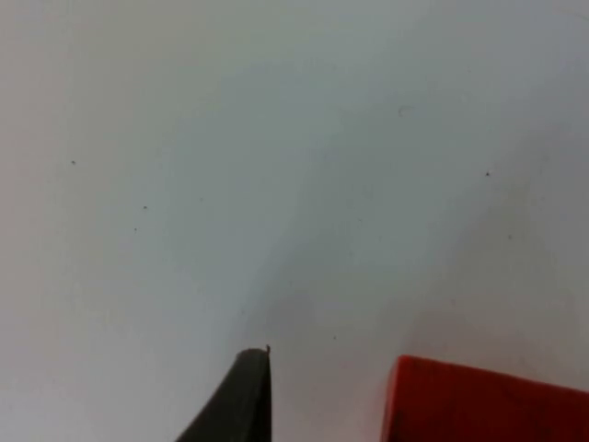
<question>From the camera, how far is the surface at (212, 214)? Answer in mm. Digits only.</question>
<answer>186</answer>
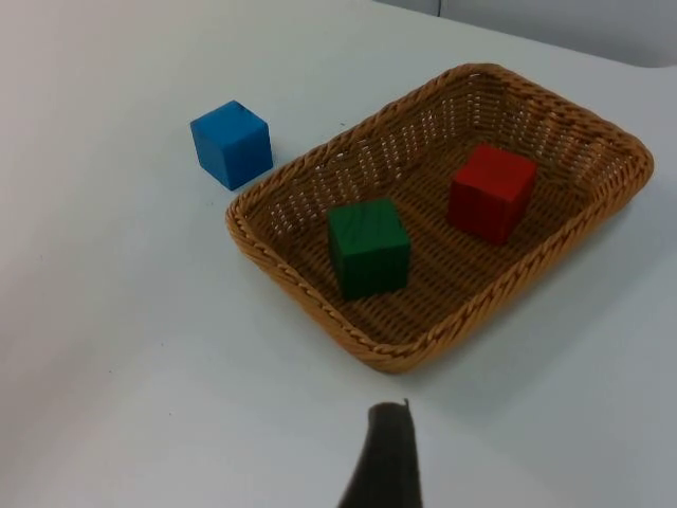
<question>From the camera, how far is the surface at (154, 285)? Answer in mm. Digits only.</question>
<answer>510</answer>
